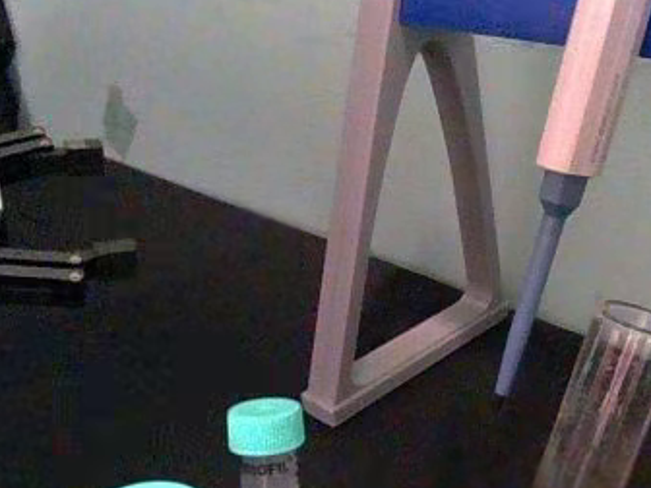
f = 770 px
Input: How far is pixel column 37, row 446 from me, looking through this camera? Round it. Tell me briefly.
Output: I'd say 16 inches.
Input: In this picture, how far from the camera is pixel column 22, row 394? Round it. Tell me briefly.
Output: It's roughly 18 inches from the lens.
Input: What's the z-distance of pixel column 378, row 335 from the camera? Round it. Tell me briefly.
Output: Estimated at 20 inches.
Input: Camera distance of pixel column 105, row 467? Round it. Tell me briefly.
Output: Roughly 15 inches from the viewpoint.
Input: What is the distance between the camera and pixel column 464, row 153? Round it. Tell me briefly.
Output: It's 17 inches away.
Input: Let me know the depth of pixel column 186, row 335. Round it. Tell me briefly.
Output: Maybe 20 inches.
